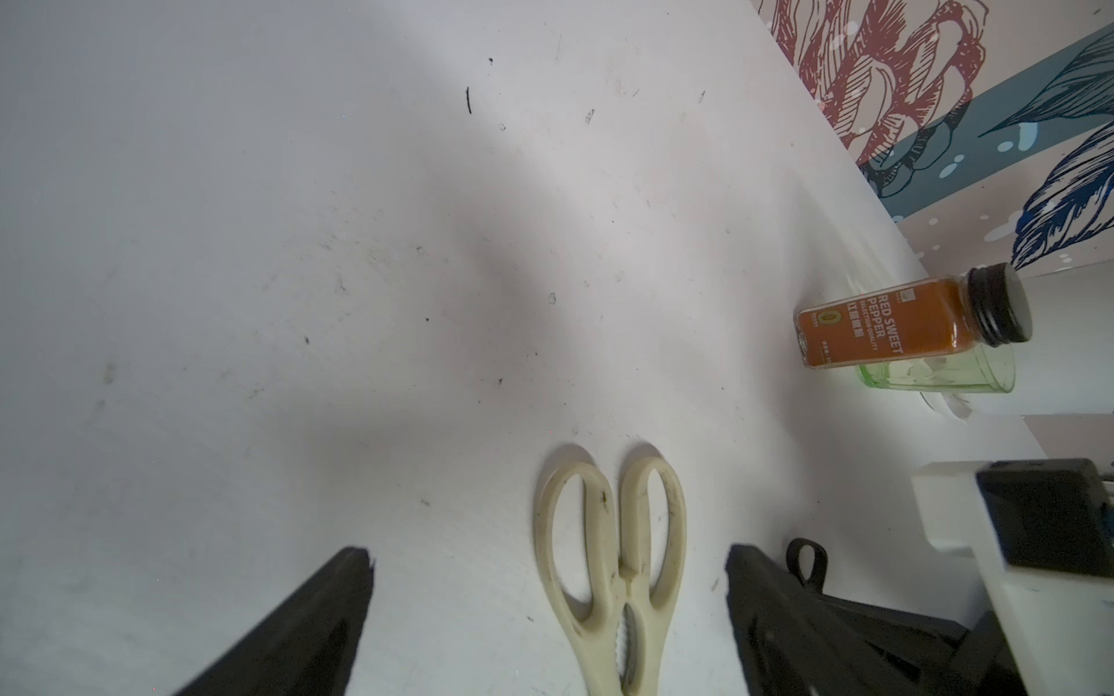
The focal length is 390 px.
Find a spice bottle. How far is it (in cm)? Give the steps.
Position in the image: (953, 312)
Opposite edges: (906, 284), (919, 356)
Size in the image = sqrt((919 - 906)**2 + (356 - 284)**2) = 73 px
Real size ~ 4.2 cm
Distance = focal length * real size / size in the image = 390 * 4.2 / 73 = 22.4 cm
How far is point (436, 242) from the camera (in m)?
0.169
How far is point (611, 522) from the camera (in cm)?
17.5
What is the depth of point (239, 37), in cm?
14.5
